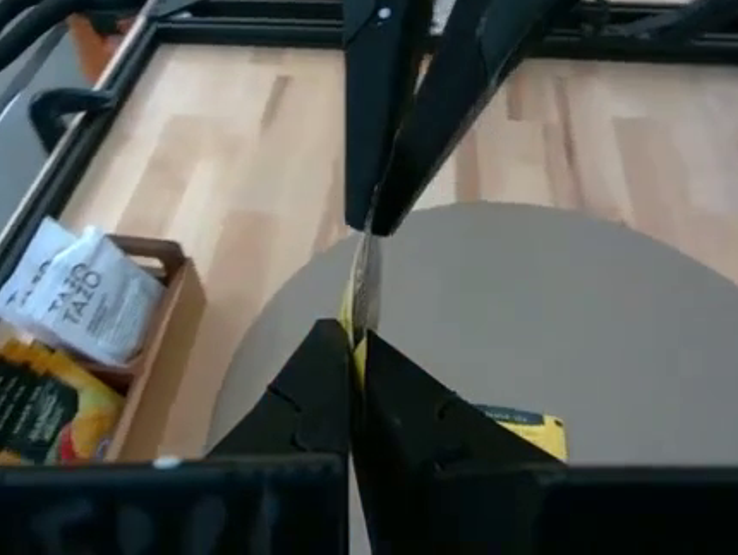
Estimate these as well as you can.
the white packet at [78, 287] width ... 0.067 m.
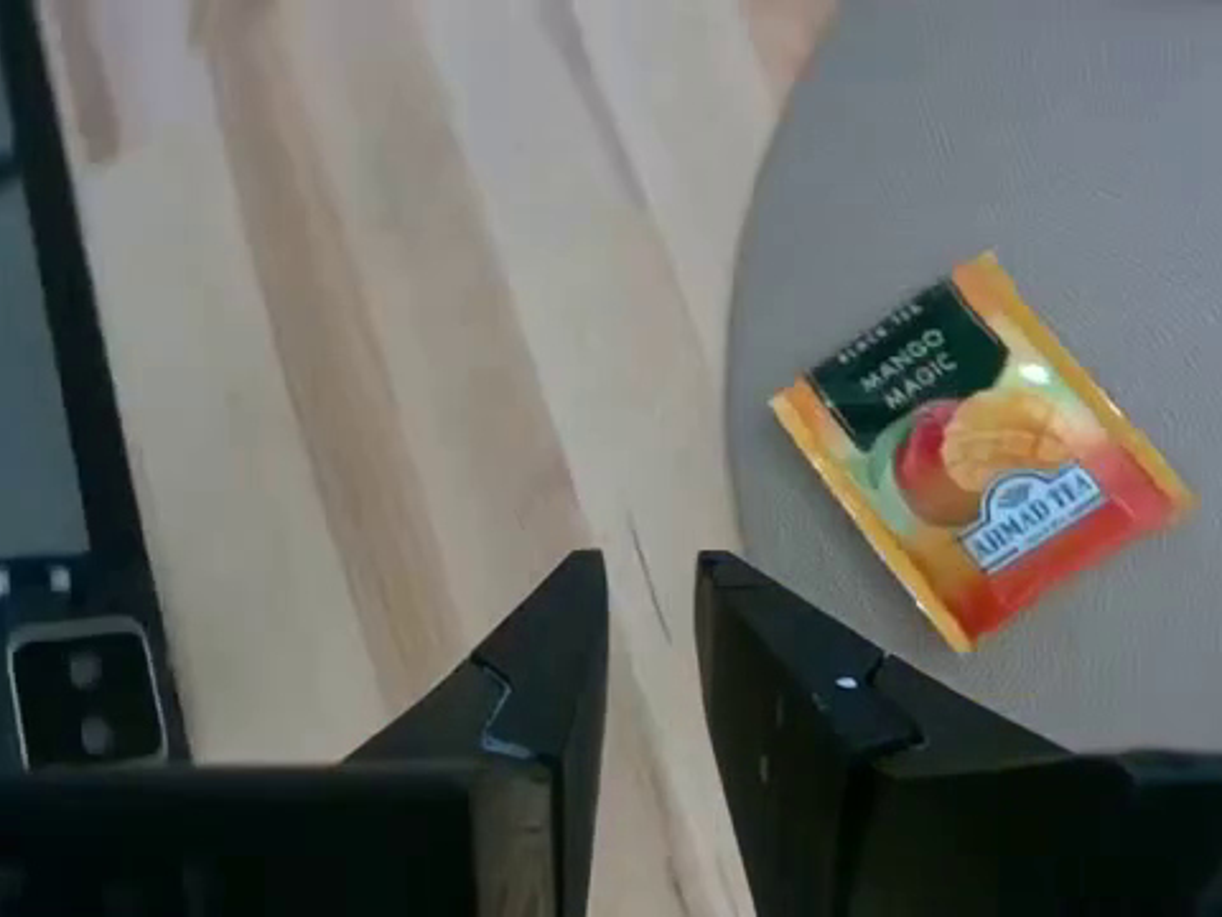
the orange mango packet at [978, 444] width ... 0.064 m.
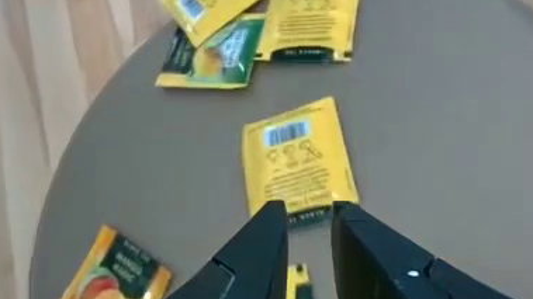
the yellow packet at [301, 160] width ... 0.066 m.
